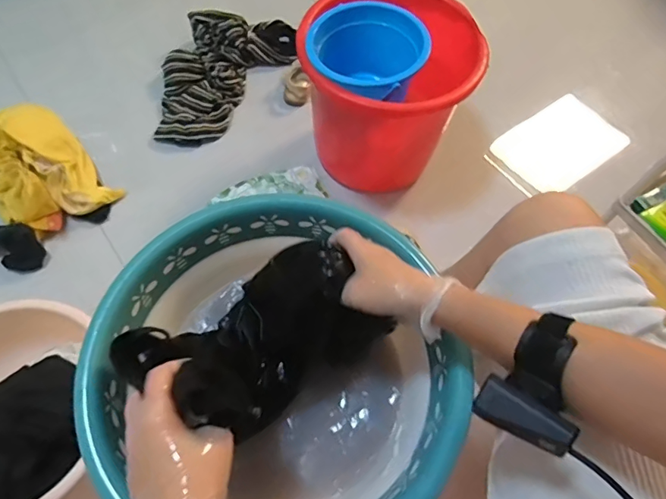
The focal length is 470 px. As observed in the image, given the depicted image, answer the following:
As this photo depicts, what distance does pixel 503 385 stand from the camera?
37.1 centimetres

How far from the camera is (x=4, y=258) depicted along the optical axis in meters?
0.886

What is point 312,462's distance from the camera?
52.3 cm

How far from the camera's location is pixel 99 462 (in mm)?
414

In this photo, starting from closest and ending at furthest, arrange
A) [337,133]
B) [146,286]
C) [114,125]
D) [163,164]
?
[146,286] → [337,133] → [163,164] → [114,125]

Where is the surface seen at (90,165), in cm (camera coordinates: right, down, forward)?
(-51.1, -17.7, 97.4)

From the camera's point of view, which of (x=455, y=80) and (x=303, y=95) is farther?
(x=303, y=95)

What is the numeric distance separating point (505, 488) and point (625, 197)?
0.438 metres

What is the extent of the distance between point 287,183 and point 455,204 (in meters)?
0.383

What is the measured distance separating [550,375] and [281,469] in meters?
0.302

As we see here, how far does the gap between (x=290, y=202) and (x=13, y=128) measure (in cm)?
71.8

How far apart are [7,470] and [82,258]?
1.295ft

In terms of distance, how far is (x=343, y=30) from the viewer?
85.6cm

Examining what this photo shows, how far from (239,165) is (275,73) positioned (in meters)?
0.290

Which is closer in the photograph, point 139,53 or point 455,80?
point 455,80

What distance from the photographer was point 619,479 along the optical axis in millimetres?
395

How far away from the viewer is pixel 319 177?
1.015 m

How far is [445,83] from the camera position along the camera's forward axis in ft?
3.208

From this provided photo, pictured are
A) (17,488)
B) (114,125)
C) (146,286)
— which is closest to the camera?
(146,286)

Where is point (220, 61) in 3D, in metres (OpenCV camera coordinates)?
(-0.272, -0.453, 1.115)

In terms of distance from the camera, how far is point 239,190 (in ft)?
3.144

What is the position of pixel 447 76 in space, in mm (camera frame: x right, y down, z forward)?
(233, -354, 963)

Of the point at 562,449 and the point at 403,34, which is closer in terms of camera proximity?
the point at 562,449
